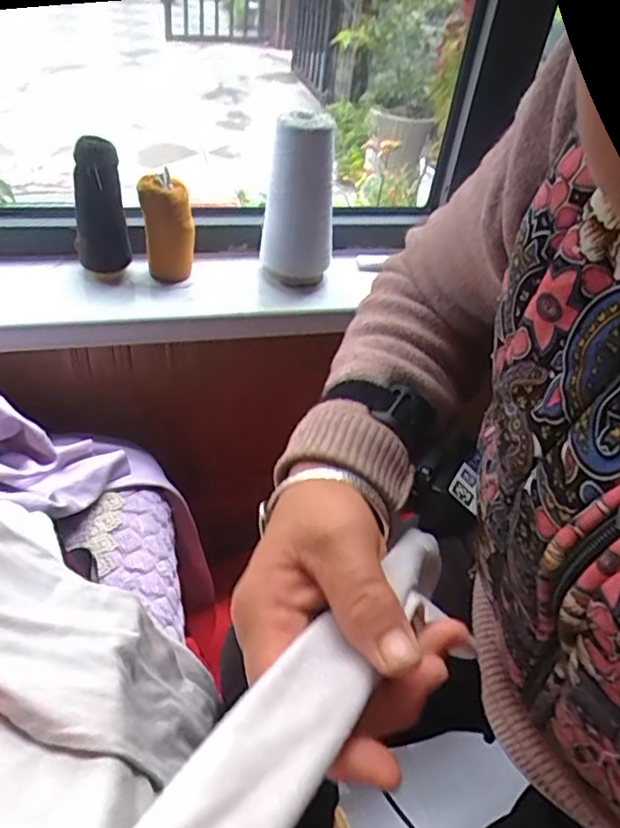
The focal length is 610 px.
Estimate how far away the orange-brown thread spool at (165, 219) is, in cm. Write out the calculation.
Edge pixels: (163, 169), (181, 282)
Actual size ≈ 13.7 cm
Size in pixels = √((181 − 163)² + (282 − 169)²) = 114 px
Depth = focal length × actual size / size in pixels = 610 × 13.7 / 114 = 73.3 cm
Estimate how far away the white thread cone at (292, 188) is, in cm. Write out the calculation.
Edge pixels: (300, 111), (294, 286)
Actual size ≈ 20.5 cm
Size in pixels = √((300 − 294)² + (286 − 111)²) = 175 px
Depth = focal length × actual size / size in pixels = 610 × 20.5 / 175 = 71.5 cm
